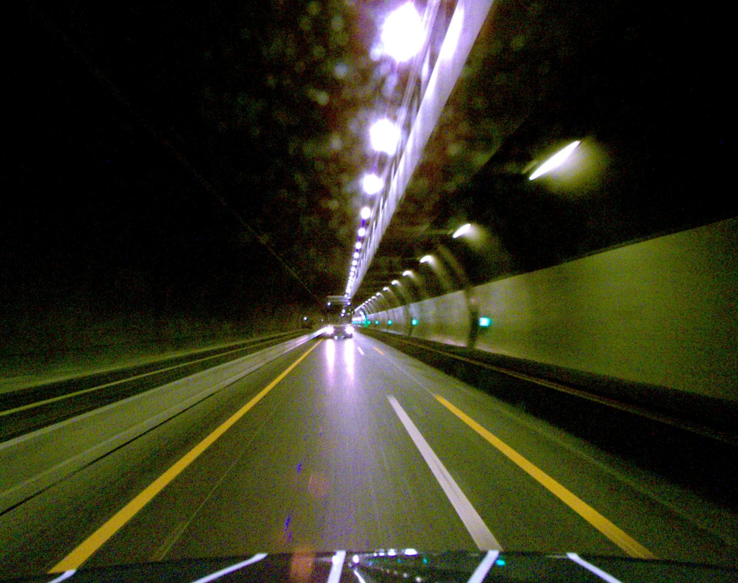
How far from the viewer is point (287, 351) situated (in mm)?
22459

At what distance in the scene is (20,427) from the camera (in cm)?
731

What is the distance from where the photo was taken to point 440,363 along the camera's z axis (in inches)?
650

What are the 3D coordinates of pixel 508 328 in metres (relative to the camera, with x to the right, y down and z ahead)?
(5.42, 1.51, 18.20)

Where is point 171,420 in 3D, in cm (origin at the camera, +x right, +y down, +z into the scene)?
(-325, 210, 704)

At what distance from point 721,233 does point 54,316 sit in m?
18.7

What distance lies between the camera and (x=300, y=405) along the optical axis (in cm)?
885

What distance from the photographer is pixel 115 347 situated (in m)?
19.3

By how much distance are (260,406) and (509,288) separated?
11.8 metres

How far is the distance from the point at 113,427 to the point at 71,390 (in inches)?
312

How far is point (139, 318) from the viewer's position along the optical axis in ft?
72.2

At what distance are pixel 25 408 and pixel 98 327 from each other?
1018 centimetres

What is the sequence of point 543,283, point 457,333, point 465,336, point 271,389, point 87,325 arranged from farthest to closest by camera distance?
point 457,333 > point 465,336 > point 87,325 > point 543,283 > point 271,389

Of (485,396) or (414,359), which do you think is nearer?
(485,396)

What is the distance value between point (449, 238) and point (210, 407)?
14.2m

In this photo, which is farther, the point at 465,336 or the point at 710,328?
the point at 465,336

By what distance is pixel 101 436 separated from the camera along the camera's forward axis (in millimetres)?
5046

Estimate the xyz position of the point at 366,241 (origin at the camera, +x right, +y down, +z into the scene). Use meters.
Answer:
(-0.36, -3.44, 31.83)

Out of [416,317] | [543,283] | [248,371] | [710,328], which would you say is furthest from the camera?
[416,317]

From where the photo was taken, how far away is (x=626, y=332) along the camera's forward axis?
10.7 m

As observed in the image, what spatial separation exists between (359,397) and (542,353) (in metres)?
7.78

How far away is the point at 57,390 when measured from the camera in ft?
38.3

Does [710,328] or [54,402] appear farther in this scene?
[54,402]
